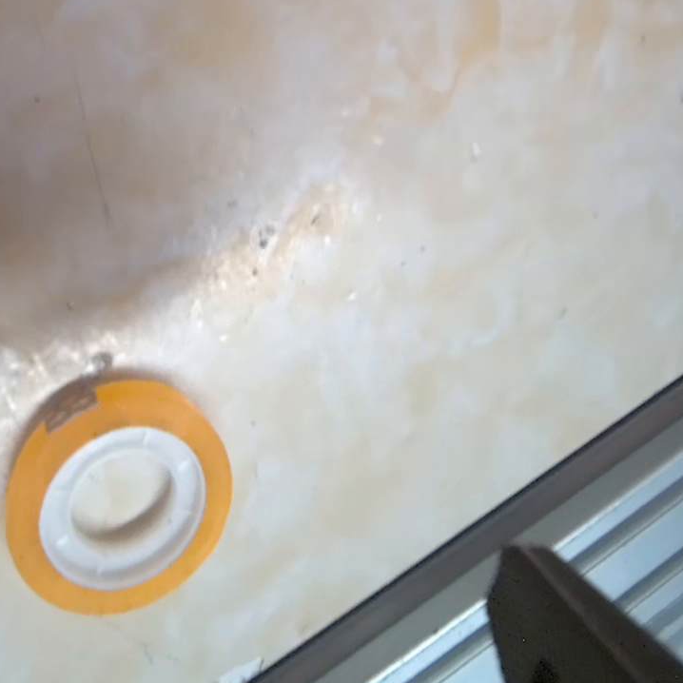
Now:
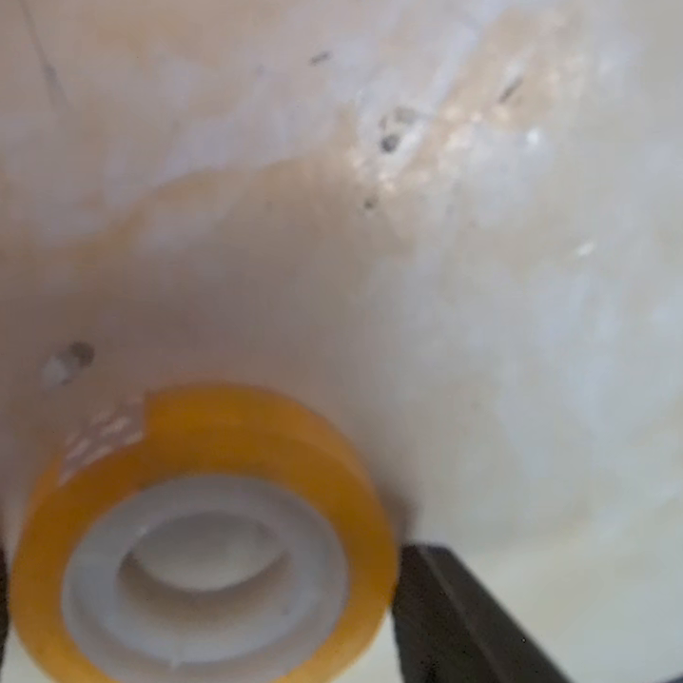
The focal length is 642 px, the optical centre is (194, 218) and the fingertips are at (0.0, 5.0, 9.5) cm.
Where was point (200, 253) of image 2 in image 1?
[171, 300]
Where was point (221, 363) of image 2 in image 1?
[179, 361]
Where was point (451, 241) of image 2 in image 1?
[293, 291]
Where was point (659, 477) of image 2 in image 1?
[401, 419]
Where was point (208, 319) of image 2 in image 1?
[174, 336]
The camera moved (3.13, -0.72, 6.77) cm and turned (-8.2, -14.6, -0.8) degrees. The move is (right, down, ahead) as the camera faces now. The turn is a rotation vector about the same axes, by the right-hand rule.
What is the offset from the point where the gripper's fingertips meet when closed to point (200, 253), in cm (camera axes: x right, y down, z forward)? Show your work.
Match in image 1: (171, 300)
Lens distortion: small
Corrected for the turn = (171, 300) rotated by (8.2, 14.6, 0.8) degrees = (336, 209)
Shift in x = 336 - 200 = 136 px
Pixels from centre = 336 - 194 = 142 px
Depth = (focal length · move right - pixels from centre · move ahead) / shift = (642 · 3.13 - 142 · 6.77) / 136 = (2009.46 - 961.34) / 136 = 1048.12 / 136 = 7.7 cm
Right of the camera = (x - centre x) · depth / focal length = (200 - 194) · 7.7 / 642 = 0.1 cm
Down from the camera = (y - centre y) · depth / focal length = (253 - 218) · 7.7 / 642 = 0.4 cm
From the fingertips = (right, down, depth) - fingertips = (0.1, 0.4, 7.7) - (0.0, 5.0, 9.5) = (0.1, -4.6, -1.8) cm
Between the fingers? no
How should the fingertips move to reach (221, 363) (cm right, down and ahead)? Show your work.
Match in image 1: (179, 361)
Lens distortion: small
Corrected for the turn = (179, 361) rotated by (8.2, 14.6, 0.8) degrees = (343, 270)
Shift in x = 343 - 221 = 122 px
Pixels from centre = 343 - 194 = 149 px
Depth = (focal length · move right - pixels from centre · move ahead) / shift = (642 · 3.13 - 149 · 6.77) / 122 = (2009.46 - 1008.73) / 122 = 1000.73 / 122 = 8.2 cm
Right of the camera ≈ 0.3 cm
Down from the camera ≈ 1.7 cm
From the fingertips = (right, down, depth) - fingertips = (0.3, 1.7, 8.2) - (0.0, 5.0, 9.5) = (0.3, -3.3, -1.3) cm
Between the fingers? no
